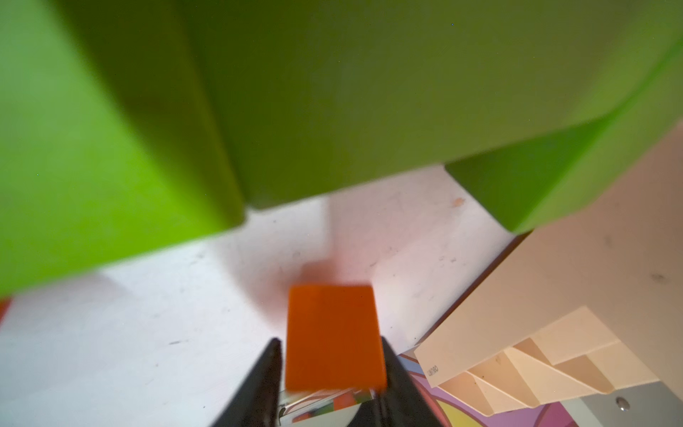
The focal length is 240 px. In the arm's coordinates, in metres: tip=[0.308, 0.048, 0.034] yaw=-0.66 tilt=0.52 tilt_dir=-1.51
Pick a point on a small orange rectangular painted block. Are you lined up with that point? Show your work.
Small orange rectangular painted block: pixel (333, 324)
Going straight down, the gripper lands at: (312, 289)
Error right in the picture: about 0.001 m
Error up in the picture: about 0.021 m, ignoring height (the point only appears below the landing spot because of the viewpoint)
Picture right, in the arm's axes = (cos(yaw), sin(yaw)) = (cos(-0.66), sin(-0.66)) = (0.790, -0.613)
Picture up, in the arm's axes = (-sin(yaw), cos(yaw)) = (0.613, 0.790)
Move = error right * picture right + error up * picture up = 0.001 * (0.790, -0.613) + 0.021 * (0.613, 0.790) = (0.014, 0.016) m
Goal = tip + move = (0.308, 0.048) + (0.014, 0.016) = (0.322, 0.064) m
Length of the move = sqrt(0.014^2 + 0.016^2) = 0.021 m
Lined up (within 0.02 m)? 0.021 >= 0.02, so no
